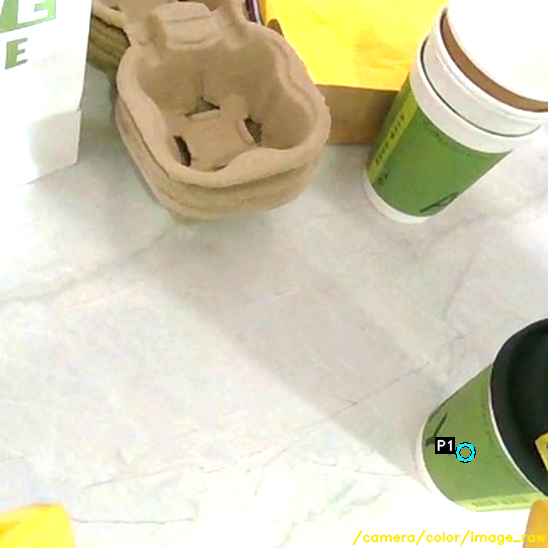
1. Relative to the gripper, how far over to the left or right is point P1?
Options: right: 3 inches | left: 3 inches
right: 3 inches
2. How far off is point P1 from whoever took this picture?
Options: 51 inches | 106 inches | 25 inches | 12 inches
12 inches
